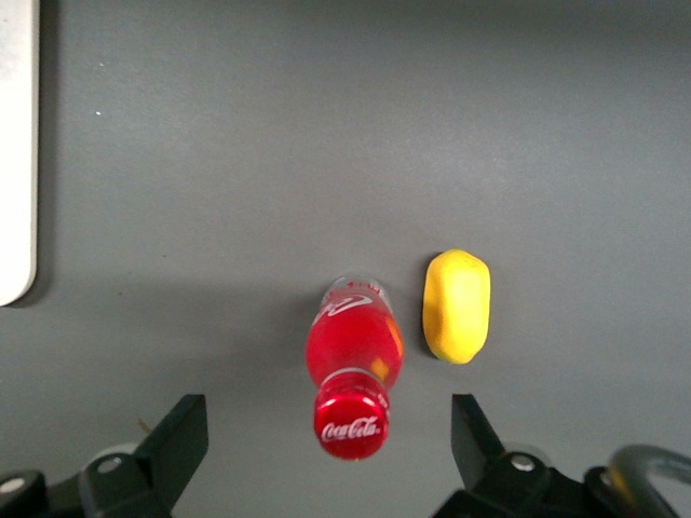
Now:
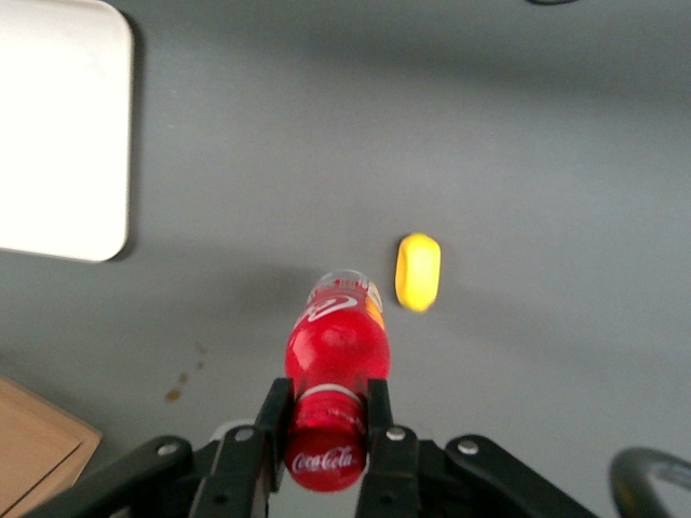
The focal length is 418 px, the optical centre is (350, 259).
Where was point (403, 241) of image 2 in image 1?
[432, 261]
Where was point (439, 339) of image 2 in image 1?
[490, 402]
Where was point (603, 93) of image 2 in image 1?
out of view
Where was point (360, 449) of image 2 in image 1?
moved
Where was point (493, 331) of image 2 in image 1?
[566, 388]
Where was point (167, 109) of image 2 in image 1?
[91, 88]
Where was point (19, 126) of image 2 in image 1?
out of view
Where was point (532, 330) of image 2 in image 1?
[622, 384]
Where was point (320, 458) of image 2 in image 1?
moved
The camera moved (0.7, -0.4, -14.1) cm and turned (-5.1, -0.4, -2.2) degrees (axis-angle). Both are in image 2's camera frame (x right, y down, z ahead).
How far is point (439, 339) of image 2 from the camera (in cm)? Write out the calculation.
In image 1: (490, 402)
Lens distortion: small
Corrected for the turn = (490, 402) rotated by (5.1, 0.4, 2.2) degrees = (485, 367)
Disparity in x = 485 - 439 = 46 px
Pixels from centre = 485 - 350 = 135 px
Depth = (focal length * move right - pixels from centre * move ahead) / disparity = (418 * 0.7 - 135 * (-14.1)) / 46 = (292.6 - (-1903.5)) / 46 = 2196.1 / 46 = 47.7 cm
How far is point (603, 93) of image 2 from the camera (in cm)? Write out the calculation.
In image 1: out of view, so can't triangulate
Depth by eye: about 42.6 cm
